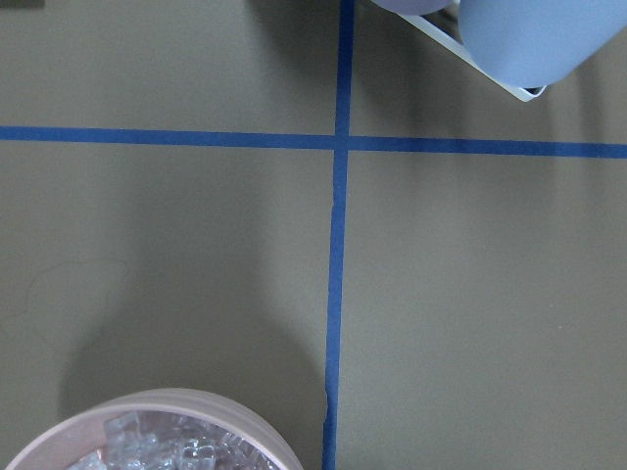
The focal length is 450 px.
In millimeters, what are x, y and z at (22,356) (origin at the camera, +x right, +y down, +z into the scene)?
(-220, 93, 340)

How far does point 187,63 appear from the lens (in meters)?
0.322

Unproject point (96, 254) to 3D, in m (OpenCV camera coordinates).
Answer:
(-0.161, 0.015, 0.334)

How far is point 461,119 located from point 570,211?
102mm

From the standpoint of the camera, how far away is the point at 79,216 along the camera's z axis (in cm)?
33.2

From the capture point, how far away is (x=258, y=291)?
33.3 cm

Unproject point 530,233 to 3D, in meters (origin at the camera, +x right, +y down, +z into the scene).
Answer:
(0.155, 0.000, 0.325)

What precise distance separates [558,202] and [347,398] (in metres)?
0.209

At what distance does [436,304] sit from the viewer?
0.330m

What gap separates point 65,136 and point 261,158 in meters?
0.143

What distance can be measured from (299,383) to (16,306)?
21.9 cm

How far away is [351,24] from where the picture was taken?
0.318 meters

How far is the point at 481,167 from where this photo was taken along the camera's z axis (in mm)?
323

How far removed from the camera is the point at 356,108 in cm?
32.2

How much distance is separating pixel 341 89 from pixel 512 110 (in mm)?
122

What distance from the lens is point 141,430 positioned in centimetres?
30.5

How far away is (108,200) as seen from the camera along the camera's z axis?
0.330 meters

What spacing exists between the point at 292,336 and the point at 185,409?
10.9 cm
